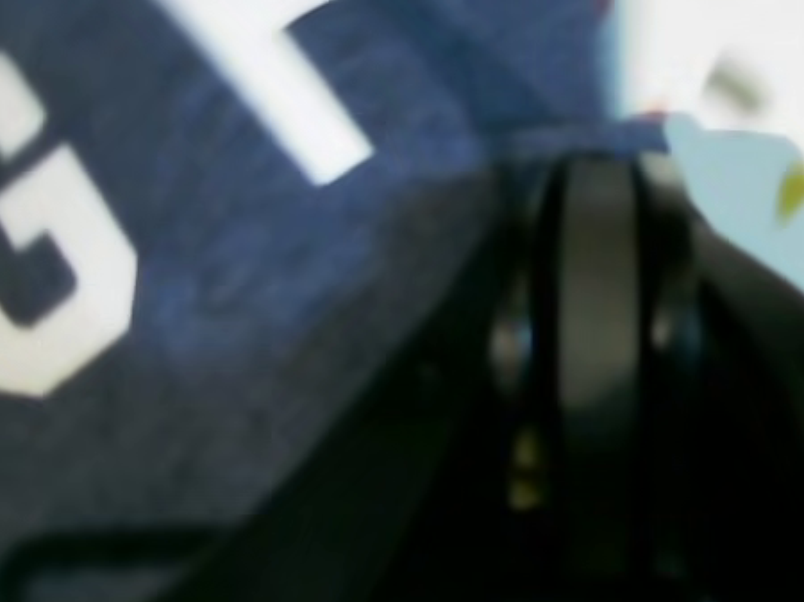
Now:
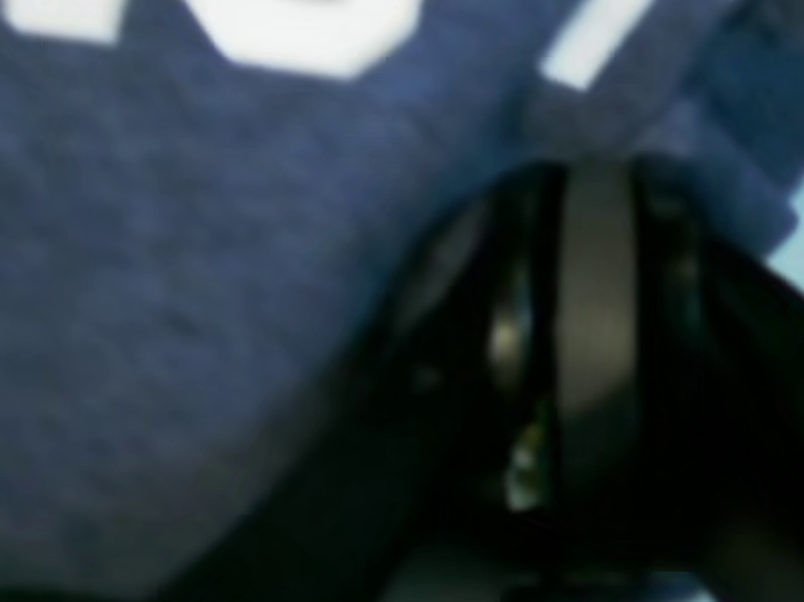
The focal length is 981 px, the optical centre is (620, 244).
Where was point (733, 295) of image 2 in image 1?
on the gripper
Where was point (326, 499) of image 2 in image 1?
on the gripper
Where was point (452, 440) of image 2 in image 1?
on the gripper
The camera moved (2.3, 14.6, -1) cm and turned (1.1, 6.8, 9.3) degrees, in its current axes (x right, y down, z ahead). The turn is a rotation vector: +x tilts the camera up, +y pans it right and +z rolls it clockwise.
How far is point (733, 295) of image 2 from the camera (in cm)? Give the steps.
Same point in image 1: it moves with the camera, so can't triangulate
Estimated depth: about 9.2 cm
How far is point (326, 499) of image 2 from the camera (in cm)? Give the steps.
Same point in image 1: it moves with the camera, so can't triangulate
Estimated depth: about 7.0 cm
